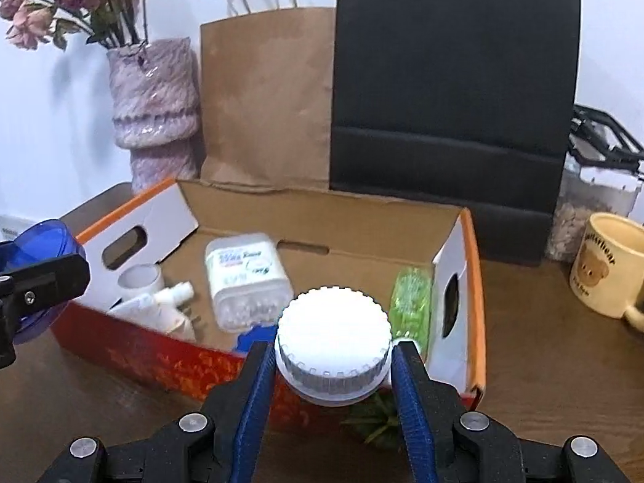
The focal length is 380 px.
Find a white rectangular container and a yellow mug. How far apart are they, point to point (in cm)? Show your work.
White rectangular container: at (247, 280), depth ≈ 28.1 cm
Yellow mug: at (620, 268), depth ≈ 27.9 cm
Gap in the image plane ≈ 33.2 cm
Depth gap = 28.1 − 27.9 = 0.2 cm
Straight-line distance = √(gap in the image plane² + depth gap²) = √(33.2² + 0.2²) = 33.2 cm
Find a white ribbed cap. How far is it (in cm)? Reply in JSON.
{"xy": [335, 348], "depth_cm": 11.4}
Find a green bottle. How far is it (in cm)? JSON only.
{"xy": [412, 302], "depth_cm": 27.8}
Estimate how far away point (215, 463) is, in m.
0.067
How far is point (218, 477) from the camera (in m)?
0.063
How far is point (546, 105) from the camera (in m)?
0.307
